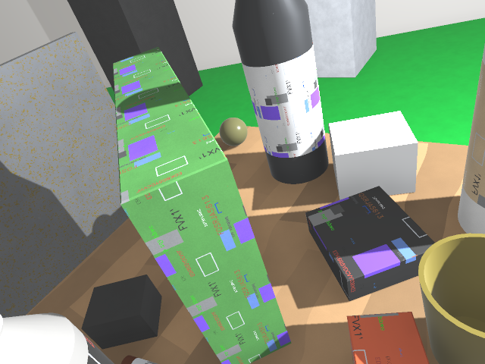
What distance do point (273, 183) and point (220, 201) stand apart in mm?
262

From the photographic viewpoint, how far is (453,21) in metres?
2.42

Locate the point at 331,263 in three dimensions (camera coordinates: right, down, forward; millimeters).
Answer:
(78, 71, 301)

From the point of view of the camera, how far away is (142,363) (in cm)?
27.5

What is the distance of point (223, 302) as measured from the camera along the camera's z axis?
8.59 inches

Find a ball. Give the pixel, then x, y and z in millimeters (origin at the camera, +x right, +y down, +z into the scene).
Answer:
(233,131), at (-13, -73, 501)

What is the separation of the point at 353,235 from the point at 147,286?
0.19 meters

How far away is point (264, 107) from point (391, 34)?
2.64 m

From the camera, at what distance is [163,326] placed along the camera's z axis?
1.026 ft

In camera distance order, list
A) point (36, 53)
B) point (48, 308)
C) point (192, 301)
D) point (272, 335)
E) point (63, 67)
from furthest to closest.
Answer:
point (63, 67)
point (36, 53)
point (48, 308)
point (272, 335)
point (192, 301)

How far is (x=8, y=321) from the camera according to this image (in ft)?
0.60

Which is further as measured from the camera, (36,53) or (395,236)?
(36,53)

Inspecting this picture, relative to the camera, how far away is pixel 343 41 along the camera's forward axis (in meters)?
2.05

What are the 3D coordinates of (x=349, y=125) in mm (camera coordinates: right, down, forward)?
(117, -62, 375)

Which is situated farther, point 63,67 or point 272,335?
point 63,67

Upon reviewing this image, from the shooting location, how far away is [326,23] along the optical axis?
2.04m

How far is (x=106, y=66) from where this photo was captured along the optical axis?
8.320ft

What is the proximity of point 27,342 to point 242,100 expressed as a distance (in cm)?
224.8
